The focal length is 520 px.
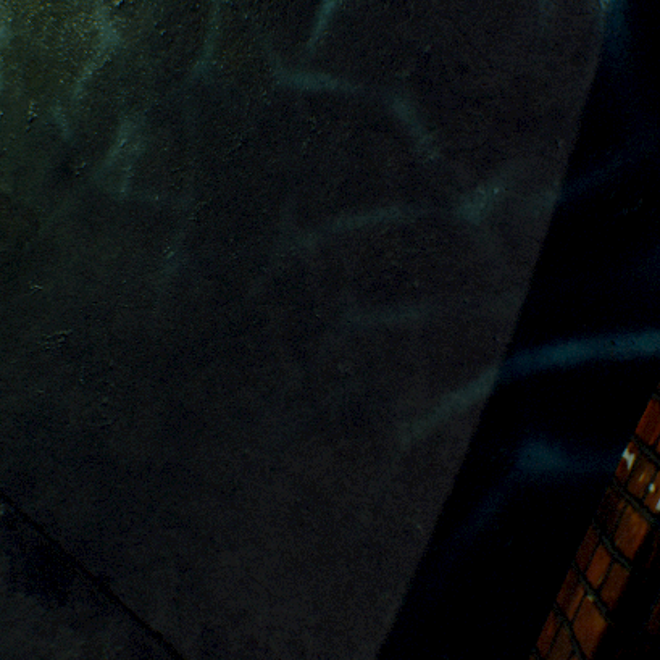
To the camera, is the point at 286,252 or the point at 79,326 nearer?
the point at 286,252

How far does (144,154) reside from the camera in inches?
79.6

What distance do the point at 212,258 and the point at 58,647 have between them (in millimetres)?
1271

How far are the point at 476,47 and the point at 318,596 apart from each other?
1.58m

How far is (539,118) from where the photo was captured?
4.37 ft

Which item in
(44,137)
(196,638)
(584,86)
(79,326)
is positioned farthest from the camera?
(44,137)

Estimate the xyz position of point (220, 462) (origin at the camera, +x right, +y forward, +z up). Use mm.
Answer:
(-351, 1694, -426)

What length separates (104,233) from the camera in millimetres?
2091

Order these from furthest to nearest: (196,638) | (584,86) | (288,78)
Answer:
1. (288,78)
2. (196,638)
3. (584,86)

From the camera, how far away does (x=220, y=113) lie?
1.84 meters

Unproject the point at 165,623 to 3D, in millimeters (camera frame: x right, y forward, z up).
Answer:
(-474, 1536, -849)

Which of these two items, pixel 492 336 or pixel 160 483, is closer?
pixel 492 336

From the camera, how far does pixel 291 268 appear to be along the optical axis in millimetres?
1732

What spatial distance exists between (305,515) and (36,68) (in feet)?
7.26

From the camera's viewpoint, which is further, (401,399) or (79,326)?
(79,326)

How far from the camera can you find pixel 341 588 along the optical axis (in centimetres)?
147

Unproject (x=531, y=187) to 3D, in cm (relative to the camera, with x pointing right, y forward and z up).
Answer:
(55, 137, 39)

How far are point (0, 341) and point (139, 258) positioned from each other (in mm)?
686

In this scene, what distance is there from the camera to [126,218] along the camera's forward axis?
2051mm

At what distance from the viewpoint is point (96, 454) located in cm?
183

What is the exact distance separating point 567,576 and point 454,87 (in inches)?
52.3

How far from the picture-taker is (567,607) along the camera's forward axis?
1173 mm

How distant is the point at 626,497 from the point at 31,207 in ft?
7.98
